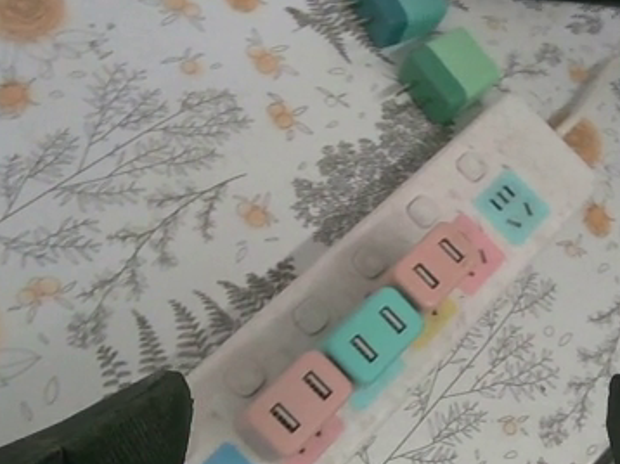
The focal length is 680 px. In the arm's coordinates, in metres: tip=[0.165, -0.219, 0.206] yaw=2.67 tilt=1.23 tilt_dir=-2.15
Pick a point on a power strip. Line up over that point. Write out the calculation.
Power strip: at (551, 151)
Where the gripper would land: (302, 451)
Gap right in the image ≈ 0.142 m
Gap up in the image ≈ 0.180 m
Image right, in the arm's axes = (cos(yaw), sin(yaw)) = (cos(2.67), sin(2.67)) = (-0.891, 0.454)
Image up, in the arm's axes = (-sin(yaw), cos(yaw)) = (-0.454, -0.891)
Move = gap right * image right + gap up * image up = 0.142 * (-0.891, 0.454) + 0.180 * (-0.454, -0.891) = (-0.208, -0.096) m
Goal = tip + move = (0.165, -0.219) + (-0.208, -0.096) = (-0.043, -0.315) m
Distance to move = sqrt((-0.208)^2 + (-0.096)^2) = 0.229 m
Lined up before the move (within 0.02 m)? 0.229 >= 0.02, so no
